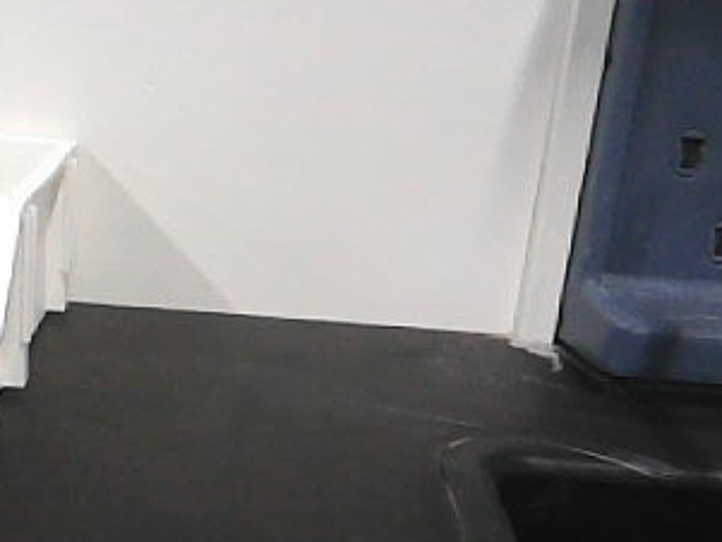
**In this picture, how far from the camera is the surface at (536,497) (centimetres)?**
63.2

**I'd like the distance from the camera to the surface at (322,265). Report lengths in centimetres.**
81.5

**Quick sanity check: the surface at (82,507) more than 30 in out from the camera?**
No.

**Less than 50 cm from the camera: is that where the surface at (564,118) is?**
No.

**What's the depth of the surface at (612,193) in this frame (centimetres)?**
78.3

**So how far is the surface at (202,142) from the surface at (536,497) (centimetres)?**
32.3

